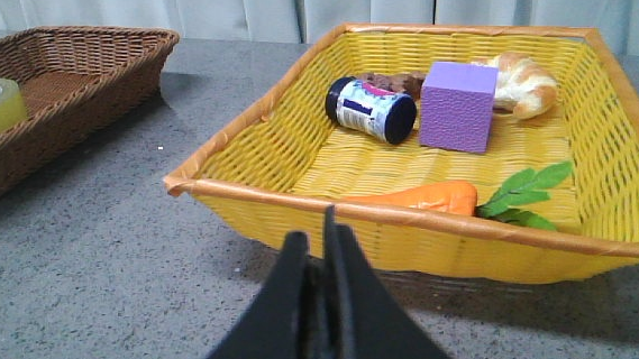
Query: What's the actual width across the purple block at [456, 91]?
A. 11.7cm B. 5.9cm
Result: B.
